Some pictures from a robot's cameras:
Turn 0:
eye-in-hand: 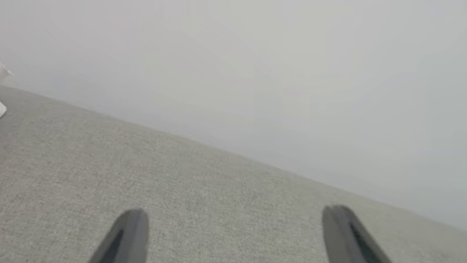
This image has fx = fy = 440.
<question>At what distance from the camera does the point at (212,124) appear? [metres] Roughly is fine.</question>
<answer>0.62</answer>
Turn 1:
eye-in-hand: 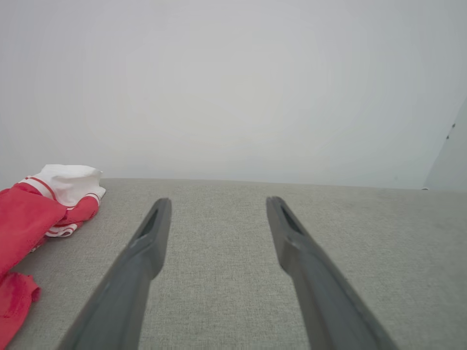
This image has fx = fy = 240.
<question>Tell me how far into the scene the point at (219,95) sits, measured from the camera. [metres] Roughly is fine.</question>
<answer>0.54</answer>
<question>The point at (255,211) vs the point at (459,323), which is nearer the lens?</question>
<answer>point at (459,323)</answer>
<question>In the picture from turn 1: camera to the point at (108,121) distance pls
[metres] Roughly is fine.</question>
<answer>0.53</answer>
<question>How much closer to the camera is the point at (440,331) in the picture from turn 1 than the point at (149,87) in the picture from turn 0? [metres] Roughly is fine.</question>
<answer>0.38</answer>
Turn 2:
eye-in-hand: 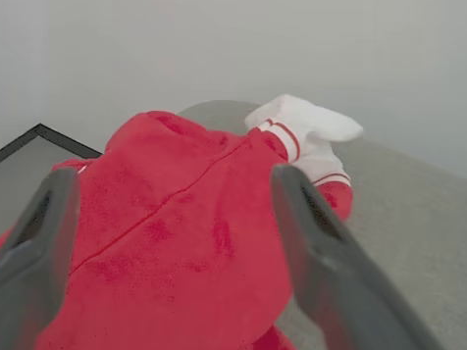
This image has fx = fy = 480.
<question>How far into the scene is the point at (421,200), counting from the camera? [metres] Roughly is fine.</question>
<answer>0.38</answer>
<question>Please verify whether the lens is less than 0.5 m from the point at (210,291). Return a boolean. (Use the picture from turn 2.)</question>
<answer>true</answer>
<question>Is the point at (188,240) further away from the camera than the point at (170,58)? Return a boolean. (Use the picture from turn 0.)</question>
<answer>false</answer>
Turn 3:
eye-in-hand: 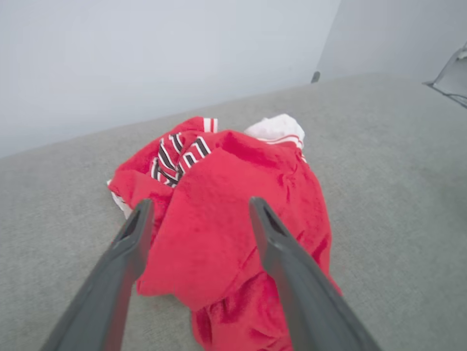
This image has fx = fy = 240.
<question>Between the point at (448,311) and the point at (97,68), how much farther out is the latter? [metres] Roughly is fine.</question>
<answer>0.16</answer>
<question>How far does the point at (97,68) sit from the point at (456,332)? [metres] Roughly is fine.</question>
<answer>0.58</answer>
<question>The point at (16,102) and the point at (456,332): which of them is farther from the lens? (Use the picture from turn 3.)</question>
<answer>point at (16,102)</answer>
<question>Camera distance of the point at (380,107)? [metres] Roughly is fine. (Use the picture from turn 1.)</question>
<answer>0.62</answer>
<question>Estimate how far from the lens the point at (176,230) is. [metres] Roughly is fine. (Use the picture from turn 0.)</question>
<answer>0.29</answer>
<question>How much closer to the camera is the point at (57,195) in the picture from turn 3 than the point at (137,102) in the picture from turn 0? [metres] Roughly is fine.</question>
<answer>0.34</answer>
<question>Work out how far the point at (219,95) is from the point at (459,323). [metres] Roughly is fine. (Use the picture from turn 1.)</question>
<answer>0.51</answer>
